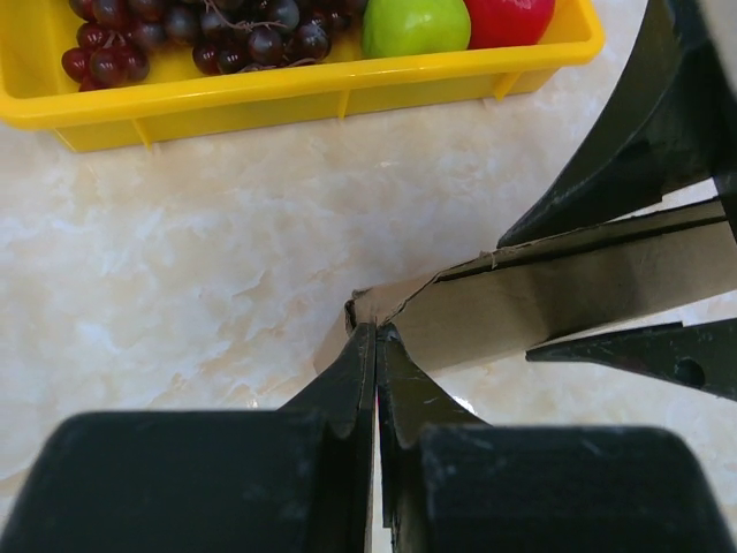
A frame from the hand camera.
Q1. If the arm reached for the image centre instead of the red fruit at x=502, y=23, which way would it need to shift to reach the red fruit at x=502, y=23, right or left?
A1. right

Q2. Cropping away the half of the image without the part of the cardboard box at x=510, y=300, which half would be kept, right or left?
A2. right

